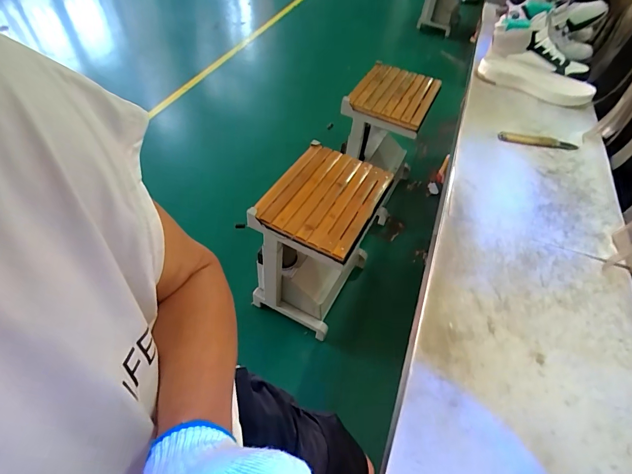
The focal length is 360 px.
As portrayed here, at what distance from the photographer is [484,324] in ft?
1.637

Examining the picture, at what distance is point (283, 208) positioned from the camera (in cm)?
98.6

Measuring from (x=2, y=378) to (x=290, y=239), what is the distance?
2.408ft

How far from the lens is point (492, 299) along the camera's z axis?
524 mm

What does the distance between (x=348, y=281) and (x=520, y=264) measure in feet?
2.799

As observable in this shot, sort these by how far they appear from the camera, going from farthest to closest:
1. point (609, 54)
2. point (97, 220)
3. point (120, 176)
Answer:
1. point (609, 54)
2. point (120, 176)
3. point (97, 220)

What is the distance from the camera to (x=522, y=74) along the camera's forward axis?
91.6 centimetres

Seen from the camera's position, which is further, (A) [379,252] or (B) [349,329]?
(A) [379,252]

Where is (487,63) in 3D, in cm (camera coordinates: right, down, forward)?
(44.2, -44.9, 92.6)

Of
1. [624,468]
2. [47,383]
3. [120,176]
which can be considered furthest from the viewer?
[624,468]

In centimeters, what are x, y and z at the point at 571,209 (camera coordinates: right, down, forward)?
(46.9, -5.0, 65.8)

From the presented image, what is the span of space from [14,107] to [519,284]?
1.984ft

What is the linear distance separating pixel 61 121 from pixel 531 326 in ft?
1.874

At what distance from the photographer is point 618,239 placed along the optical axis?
24.07 inches

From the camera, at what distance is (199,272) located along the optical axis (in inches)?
15.05

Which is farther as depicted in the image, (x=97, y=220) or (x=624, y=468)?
(x=624, y=468)

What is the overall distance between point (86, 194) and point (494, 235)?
0.582 m

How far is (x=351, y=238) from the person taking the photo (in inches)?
35.48

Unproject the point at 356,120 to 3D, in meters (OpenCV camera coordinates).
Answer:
(0.150, -0.425, 1.316)

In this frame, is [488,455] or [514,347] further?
[514,347]

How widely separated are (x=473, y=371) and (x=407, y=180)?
1533mm

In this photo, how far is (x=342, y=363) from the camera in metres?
1.241

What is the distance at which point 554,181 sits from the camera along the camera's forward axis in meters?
0.708
